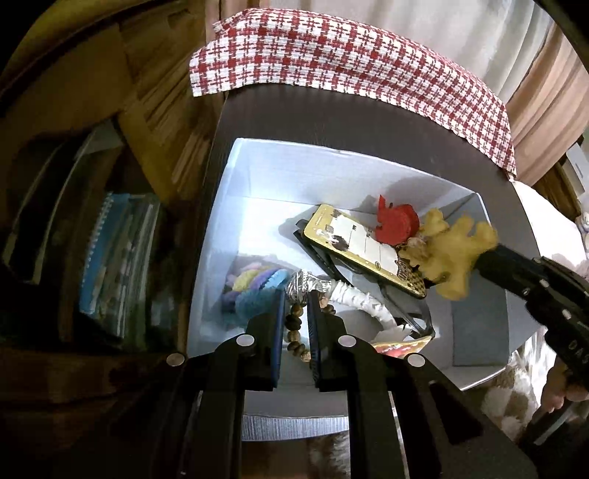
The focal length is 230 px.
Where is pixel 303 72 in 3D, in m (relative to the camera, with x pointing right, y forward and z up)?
(0.018, 0.288, 0.268)

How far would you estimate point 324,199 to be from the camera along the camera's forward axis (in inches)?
8.00

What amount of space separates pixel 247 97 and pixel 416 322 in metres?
0.343

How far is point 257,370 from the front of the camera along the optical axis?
70mm

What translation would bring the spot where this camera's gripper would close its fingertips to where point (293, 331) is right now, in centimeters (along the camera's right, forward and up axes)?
(0.1, 1.3, -2.6)

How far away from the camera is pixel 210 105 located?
510mm

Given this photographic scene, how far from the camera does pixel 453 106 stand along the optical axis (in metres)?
0.310

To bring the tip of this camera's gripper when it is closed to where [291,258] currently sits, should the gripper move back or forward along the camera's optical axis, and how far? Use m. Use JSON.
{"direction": "forward", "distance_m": 0.059}

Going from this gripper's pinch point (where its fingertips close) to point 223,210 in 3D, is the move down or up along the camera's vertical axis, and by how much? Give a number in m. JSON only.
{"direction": "up", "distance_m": 0.051}

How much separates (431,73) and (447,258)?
0.351 m

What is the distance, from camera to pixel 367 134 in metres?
0.278

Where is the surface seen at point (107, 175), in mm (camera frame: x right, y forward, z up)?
(-252, 223, 88)

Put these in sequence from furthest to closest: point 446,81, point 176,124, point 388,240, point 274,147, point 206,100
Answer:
1. point 206,100
2. point 176,124
3. point 446,81
4. point 388,240
5. point 274,147

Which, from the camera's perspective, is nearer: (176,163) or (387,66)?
(387,66)

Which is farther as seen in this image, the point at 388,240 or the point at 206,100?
the point at 206,100

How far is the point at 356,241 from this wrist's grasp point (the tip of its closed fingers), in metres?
0.070

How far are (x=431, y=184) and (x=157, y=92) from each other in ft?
1.315

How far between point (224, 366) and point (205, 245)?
0.057 meters

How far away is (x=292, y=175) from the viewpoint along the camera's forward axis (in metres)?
0.178

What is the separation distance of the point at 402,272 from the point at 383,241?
32 mm

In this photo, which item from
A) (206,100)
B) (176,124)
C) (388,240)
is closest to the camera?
(388,240)

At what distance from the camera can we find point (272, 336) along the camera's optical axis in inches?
3.50

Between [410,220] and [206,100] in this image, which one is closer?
[410,220]

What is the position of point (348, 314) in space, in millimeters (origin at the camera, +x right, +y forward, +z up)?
(44, 168, -58)

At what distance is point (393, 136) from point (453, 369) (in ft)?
1.011

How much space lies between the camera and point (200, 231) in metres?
0.194

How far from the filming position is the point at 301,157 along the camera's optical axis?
0.159 metres
